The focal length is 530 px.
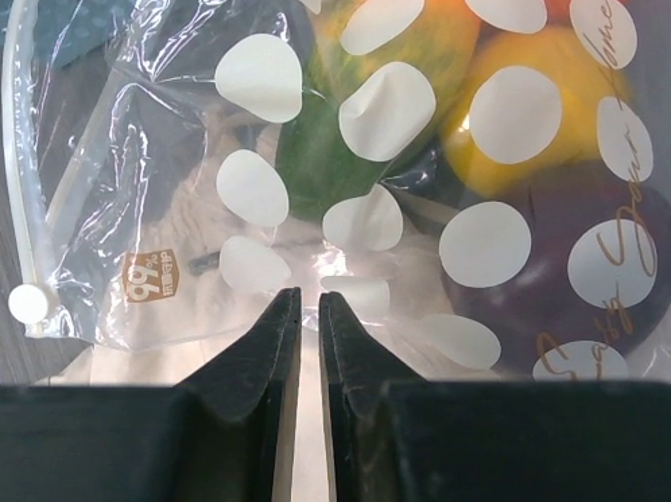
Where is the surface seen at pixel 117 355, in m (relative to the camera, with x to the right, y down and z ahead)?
(-0.116, 0.056, 0.277)

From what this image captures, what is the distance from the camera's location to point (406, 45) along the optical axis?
0.526 feet

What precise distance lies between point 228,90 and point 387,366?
0.337ft

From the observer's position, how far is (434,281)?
0.598 ft

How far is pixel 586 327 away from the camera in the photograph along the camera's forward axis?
18.2cm

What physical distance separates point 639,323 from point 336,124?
12.4 centimetres

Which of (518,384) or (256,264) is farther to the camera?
(256,264)

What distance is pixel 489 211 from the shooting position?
17.3cm

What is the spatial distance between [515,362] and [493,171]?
6.8 cm

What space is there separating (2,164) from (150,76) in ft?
0.930

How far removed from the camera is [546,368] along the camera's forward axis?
0.187 m

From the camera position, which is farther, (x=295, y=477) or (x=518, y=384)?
(x=295, y=477)

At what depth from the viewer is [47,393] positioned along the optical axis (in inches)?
1.36

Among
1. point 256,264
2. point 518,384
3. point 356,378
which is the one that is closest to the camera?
point 518,384

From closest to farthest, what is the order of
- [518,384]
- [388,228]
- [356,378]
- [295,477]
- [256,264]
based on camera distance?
1. [518,384]
2. [356,378]
3. [388,228]
4. [256,264]
5. [295,477]

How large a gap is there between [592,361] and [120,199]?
17.4 centimetres

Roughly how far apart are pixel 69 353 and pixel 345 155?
0.268 meters

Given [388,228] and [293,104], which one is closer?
[293,104]

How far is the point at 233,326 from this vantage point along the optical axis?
0.214m

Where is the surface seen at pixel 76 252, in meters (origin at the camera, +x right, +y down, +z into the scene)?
(-0.095, 0.001, 0.190)

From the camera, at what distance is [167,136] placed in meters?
0.177

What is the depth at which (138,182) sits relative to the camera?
18.3cm

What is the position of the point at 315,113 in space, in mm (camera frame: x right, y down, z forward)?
(-6, -41, 156)
